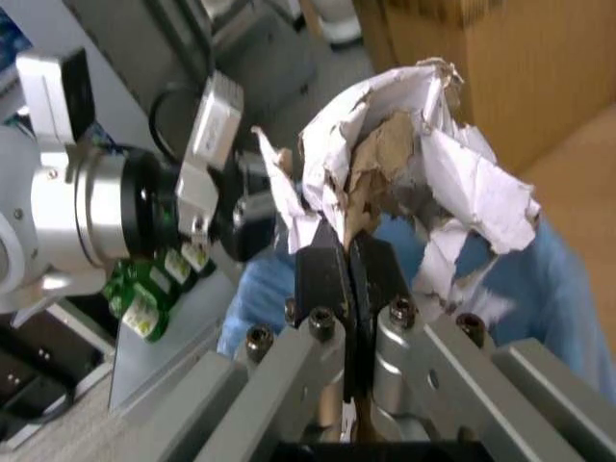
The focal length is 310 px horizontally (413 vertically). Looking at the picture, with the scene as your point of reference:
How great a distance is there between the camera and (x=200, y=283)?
31.31 inches

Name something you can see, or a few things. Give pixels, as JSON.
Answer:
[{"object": "wad", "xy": [394, 184]}]

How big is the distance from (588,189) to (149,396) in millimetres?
975

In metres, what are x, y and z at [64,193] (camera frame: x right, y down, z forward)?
(-0.167, -0.021, 0.213)

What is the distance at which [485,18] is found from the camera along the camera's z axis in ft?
1.648

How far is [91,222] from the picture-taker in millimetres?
220

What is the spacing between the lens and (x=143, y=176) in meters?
0.228

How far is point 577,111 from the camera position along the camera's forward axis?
25.33 inches

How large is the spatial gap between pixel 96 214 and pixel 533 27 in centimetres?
67.7

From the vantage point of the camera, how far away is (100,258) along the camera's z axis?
0.232 metres

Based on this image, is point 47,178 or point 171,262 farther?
point 171,262

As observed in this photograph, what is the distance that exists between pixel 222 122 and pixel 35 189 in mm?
132

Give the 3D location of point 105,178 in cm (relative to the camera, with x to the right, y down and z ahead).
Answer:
(-14.4, -3.0, 22.2)

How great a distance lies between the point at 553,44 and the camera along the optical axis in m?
0.556

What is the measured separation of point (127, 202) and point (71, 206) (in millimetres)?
36

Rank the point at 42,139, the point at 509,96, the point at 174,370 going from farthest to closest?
the point at 174,370 → the point at 509,96 → the point at 42,139

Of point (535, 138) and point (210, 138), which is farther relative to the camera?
point (535, 138)

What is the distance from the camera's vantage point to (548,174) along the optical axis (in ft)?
2.018
